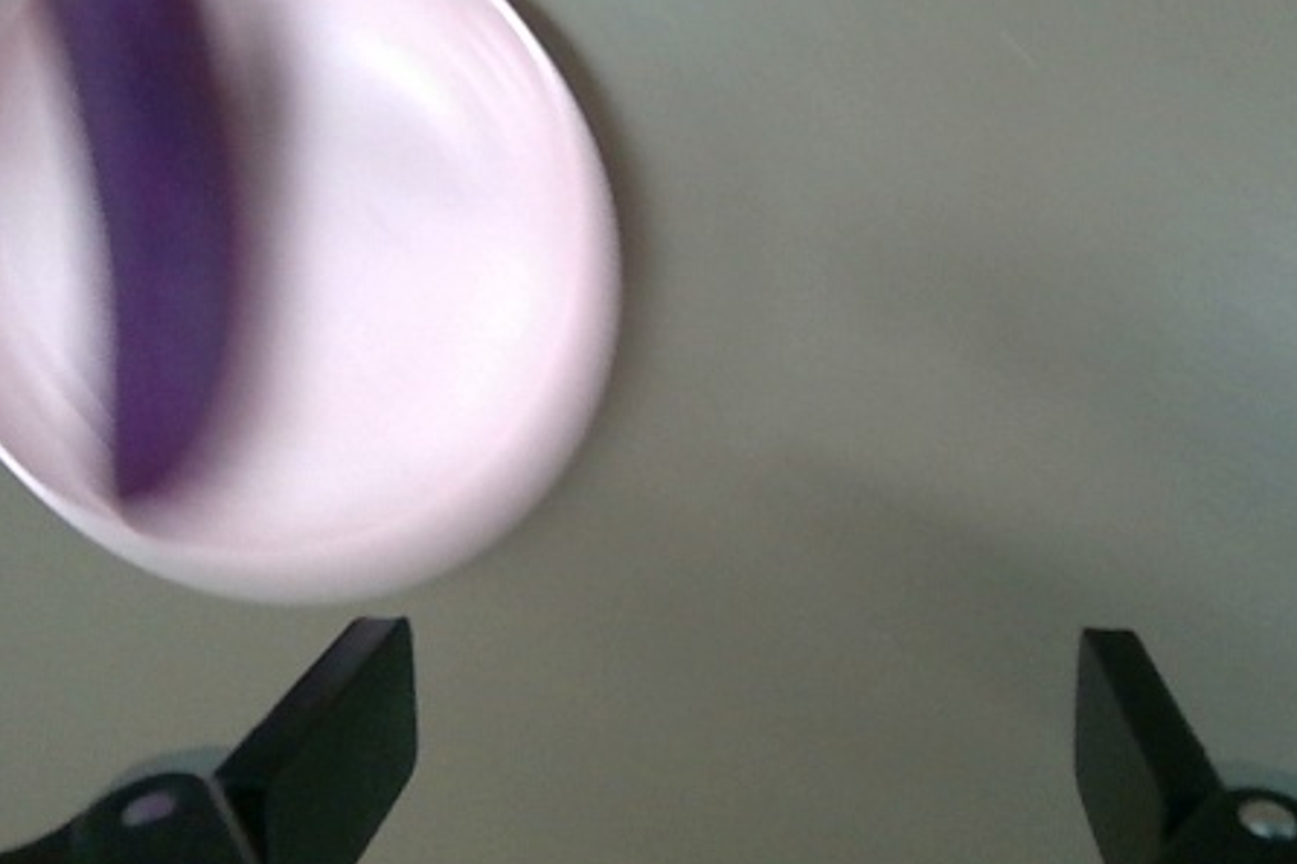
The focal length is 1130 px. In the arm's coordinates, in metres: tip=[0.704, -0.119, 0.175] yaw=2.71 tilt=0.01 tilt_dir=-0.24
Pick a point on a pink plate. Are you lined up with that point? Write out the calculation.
Pink plate: pixel (402, 280)
Spot straight below the gripper: (791, 422)
Error right in the image: about -0.112 m
Error up in the image: about 0.044 m
Image right, in the arm's axes = (cos(yaw), sin(yaw)) = (cos(2.71), sin(2.71)) = (-0.908, 0.418)
Image up, in the arm's axes = (-sin(yaw), cos(yaw)) = (-0.418, -0.908)
Move = error right * image right + error up * image up = -0.112 * (-0.908, 0.418) + 0.044 * (-0.418, -0.908) = (0.083, -0.087) m
Goal = tip + move = (0.704, -0.119) + (0.083, -0.087) = (0.787, -0.206) m
Length of the move = sqrt(0.083^2 + (-0.087)^2) = 0.120 m
Lined up (within 0.02 m)? 0.120 >= 0.02, so no
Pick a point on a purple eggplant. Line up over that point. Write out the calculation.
Purple eggplant: pixel (126, 141)
Spot straight below the gripper: (791, 422)
Error right in the image: about -0.162 m
Error up in the image: about 0.085 m
Image right, in the arm's axes = (cos(yaw), sin(yaw)) = (cos(2.71), sin(2.71)) = (-0.908, 0.418)
Image up, in the arm's axes = (-sin(yaw), cos(yaw)) = (-0.418, -0.908)
Move = error right * image right + error up * image up = -0.162 * (-0.908, 0.418) + 0.085 * (-0.418, -0.908) = (0.112, -0.145) m
Goal = tip + move = (0.704, -0.119) + (0.112, -0.145) = (0.816, -0.264) m
Length of the move = sqrt(0.112^2 + (-0.145)^2) = 0.183 m
Lined up already (within 0.02 m)? 0.183 >= 0.02, so no
